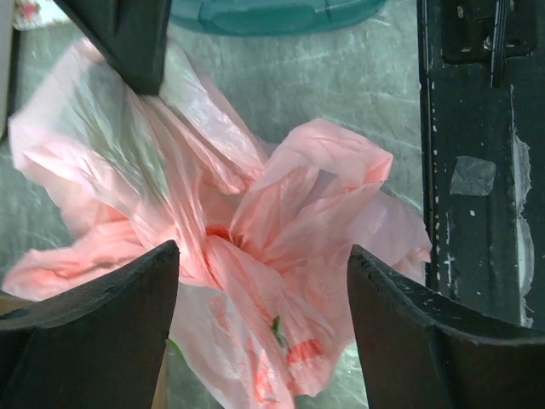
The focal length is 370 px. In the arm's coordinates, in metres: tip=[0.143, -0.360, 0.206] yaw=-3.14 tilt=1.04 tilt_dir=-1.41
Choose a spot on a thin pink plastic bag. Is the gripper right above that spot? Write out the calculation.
Thin pink plastic bag: pixel (152, 168)
Going straight down, the gripper lands at: (286, 251)
Gap right in the picture ~ -0.059 m
Gap up in the picture ~ 0.038 m
Picture right, in the arm's axes = (cos(yaw), sin(yaw)) = (cos(-3.14), sin(-3.14)) = (-1.000, -0.002)
Picture up, in the arm's axes = (-sin(yaw), cos(yaw)) = (0.002, -1.000)
Move = gap right * picture right + gap up * picture up = -0.059 * (-1.000, -0.002) + 0.038 * (0.002, -1.000) = (0.059, -0.038) m
New position = tip + move = (0.143, -0.360) + (0.059, -0.038) = (0.202, -0.398) m
Distance to move = sqrt(0.059**2 + (-0.038)**2) = 0.070 m
Lined up (within 0.02 m)? 0.070 >= 0.02, so no
